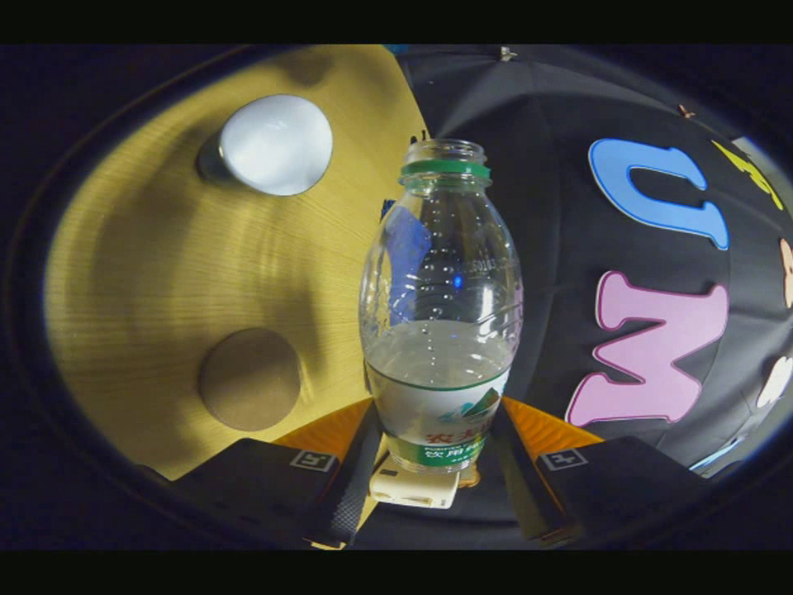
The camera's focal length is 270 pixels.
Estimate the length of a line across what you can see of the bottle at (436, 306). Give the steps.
Physical size ≈ 6.0 cm
Endpoints: (359, 306), (521, 306)
Apparent size = 521 − 359 = 162 px
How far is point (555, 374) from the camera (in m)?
0.49
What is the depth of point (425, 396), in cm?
10.0
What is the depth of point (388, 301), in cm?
9.2
